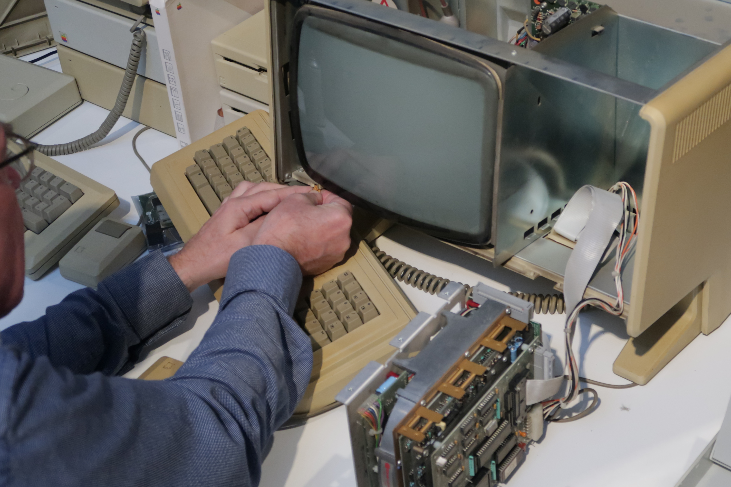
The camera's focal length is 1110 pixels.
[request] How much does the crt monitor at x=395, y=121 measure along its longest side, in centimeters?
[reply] 27.8 centimeters
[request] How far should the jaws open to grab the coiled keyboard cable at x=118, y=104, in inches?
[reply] 0.5 inches
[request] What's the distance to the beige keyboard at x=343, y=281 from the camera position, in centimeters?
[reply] 120.2 centimeters
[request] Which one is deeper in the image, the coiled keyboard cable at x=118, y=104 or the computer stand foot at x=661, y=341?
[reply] The coiled keyboard cable
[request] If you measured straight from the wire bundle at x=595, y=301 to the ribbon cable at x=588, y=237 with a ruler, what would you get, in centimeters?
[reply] 6.4 centimeters
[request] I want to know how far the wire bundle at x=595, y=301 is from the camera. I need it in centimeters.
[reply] 108.1 centimeters
